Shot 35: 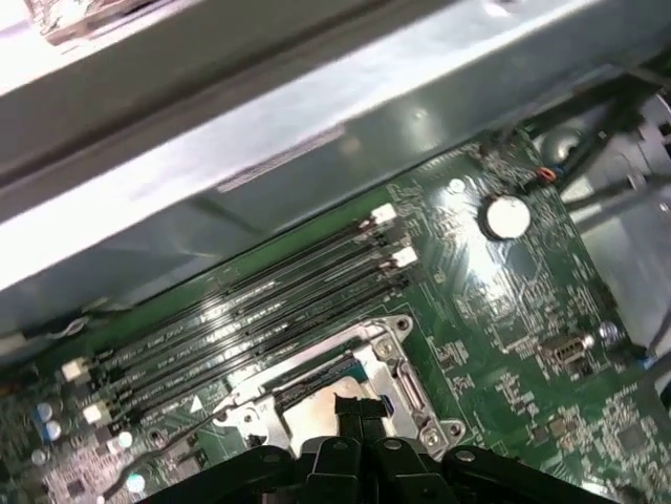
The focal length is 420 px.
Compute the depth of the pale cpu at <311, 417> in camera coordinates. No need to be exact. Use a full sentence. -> The range from the camera to the pale cpu at <311, 417> is 19 cm.
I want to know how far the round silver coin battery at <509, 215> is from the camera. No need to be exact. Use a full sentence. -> The estimated depth of the round silver coin battery at <509, 215> from the camera is 20 cm.
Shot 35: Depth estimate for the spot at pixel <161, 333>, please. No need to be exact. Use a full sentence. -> The photo places the spot at pixel <161, 333> at a depth of 19 cm.
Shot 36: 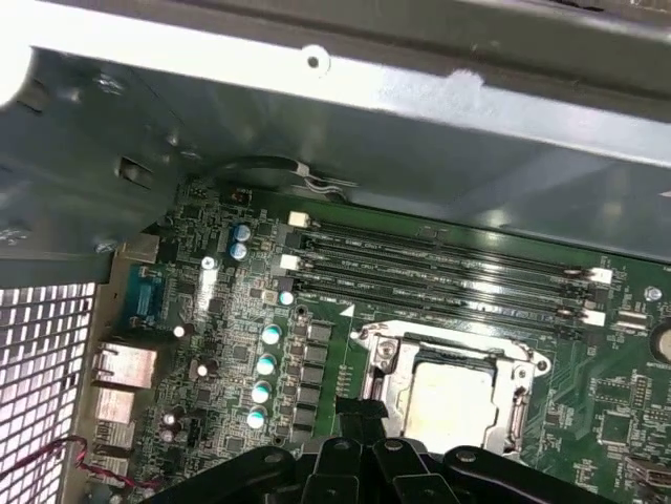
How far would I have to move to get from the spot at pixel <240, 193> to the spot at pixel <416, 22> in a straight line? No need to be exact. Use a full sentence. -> The estimated distance from the spot at pixel <416, 22> to the spot at pixel <240, 193> is 16 cm.
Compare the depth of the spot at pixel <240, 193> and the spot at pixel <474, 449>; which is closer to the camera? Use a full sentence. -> In the comparison between the spot at pixel <240, 193> and the spot at pixel <474, 449>, the closer to the camera is the spot at pixel <474, 449>.
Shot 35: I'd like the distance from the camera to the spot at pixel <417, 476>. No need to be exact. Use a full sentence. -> In camera coordinates, the spot at pixel <417, 476> has a depth of 10 cm.
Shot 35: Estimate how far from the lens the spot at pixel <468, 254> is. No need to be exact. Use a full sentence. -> The photo places the spot at pixel <468, 254> at a depth of 20 cm.
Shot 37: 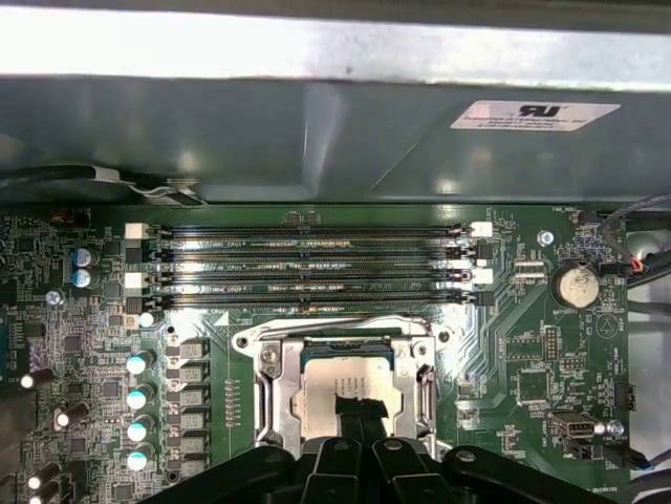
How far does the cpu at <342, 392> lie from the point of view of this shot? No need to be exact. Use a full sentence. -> The estimated depth of the cpu at <342, 392> from the camera is 19 cm.
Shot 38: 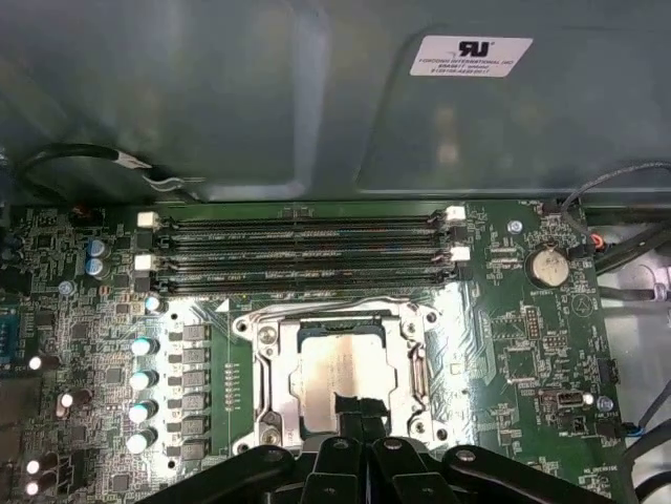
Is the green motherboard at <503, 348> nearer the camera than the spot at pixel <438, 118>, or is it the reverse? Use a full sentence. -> Between the green motherboard at <503, 348> and the spot at pixel <438, 118>, the one more in the foreground is the spot at pixel <438, 118>.
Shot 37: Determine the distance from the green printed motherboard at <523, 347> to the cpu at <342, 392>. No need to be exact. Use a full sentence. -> The vector from the green printed motherboard at <523, 347> to the cpu at <342, 392> has a length of 9 cm.
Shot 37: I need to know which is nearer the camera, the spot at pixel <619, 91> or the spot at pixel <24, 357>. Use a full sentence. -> Of the spot at pixel <619, 91> and the spot at pixel <24, 357>, the camera is closer to the spot at pixel <619, 91>.
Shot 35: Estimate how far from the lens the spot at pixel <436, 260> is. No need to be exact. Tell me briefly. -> The spot at pixel <436, 260> sits 20 cm from the camera.
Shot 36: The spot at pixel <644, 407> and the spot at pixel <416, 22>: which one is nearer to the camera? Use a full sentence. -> Between the spot at pixel <644, 407> and the spot at pixel <416, 22>, the one that comes first in depth is the spot at pixel <416, 22>.
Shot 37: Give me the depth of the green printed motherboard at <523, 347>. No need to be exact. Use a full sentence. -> The z-distance from the camera to the green printed motherboard at <523, 347> is 20 cm.
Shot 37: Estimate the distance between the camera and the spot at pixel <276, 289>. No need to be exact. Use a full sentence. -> The distance between the lens and the spot at pixel <276, 289> is 19 cm.
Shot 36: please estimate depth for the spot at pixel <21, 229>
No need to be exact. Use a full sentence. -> The spot at pixel <21, 229> appears at a camera distance of 10 cm.
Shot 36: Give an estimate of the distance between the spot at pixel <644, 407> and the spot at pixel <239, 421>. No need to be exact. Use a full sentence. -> The spot at pixel <644, 407> and the spot at pixel <239, 421> are 21 cm apart.
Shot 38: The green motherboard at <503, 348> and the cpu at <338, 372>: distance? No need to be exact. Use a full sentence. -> Measured in 3D, the distance from the green motherboard at <503, 348> to the cpu at <338, 372> is 9 cm.
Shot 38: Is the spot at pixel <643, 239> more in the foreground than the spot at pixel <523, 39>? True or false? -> False
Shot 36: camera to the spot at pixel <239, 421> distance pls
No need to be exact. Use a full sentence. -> Along the camera's viewing axis, the spot at pixel <239, 421> is 21 cm out.
